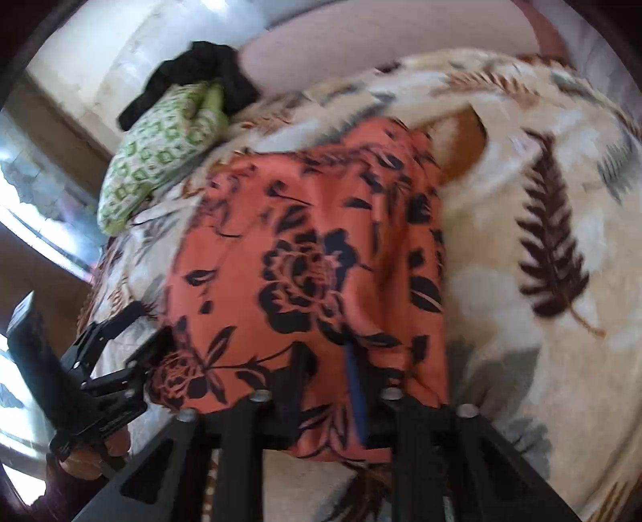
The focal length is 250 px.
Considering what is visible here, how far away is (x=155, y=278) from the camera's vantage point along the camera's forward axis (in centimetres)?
32.6

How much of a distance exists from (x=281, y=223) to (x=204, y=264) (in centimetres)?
6.7

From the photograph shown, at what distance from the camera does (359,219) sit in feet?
0.420

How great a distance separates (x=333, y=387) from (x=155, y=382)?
0.138m

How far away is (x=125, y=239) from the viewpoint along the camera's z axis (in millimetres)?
530

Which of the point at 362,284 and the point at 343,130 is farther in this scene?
the point at 343,130

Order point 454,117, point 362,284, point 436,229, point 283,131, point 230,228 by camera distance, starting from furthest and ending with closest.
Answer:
point 283,131 > point 454,117 > point 230,228 > point 436,229 > point 362,284

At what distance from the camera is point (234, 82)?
1.235 ft

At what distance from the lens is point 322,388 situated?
110 millimetres

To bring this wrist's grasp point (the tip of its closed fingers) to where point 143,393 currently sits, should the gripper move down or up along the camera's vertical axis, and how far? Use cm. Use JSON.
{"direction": "down", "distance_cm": 4.3}

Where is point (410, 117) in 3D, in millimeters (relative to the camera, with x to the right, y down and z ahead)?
(103, -200, 239)

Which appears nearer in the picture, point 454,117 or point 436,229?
point 436,229

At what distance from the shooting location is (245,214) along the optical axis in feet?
0.567

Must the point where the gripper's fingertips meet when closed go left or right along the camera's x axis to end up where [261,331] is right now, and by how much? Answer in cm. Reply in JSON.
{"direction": "left", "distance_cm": 3.6}

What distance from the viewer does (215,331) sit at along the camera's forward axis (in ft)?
0.451

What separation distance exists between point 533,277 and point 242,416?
0.575 feet

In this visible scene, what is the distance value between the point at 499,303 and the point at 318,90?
18.32 inches

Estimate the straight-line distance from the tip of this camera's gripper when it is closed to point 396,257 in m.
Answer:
0.062

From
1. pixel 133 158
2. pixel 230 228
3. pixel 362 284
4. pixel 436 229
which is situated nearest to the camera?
pixel 362 284

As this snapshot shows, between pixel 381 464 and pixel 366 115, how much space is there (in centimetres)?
36.3

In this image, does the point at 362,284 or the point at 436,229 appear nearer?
the point at 362,284

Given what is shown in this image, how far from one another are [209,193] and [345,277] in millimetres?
174

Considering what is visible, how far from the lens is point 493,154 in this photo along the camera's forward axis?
0.171 meters

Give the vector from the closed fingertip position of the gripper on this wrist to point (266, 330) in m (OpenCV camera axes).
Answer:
(-0.033, -0.011, 0.001)

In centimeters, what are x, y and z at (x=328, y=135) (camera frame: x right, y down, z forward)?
(0.4, -19.5, 28.6)

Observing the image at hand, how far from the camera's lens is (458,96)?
221 millimetres

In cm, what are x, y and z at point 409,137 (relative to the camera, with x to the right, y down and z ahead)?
(7.3, -12.8, 18.2)
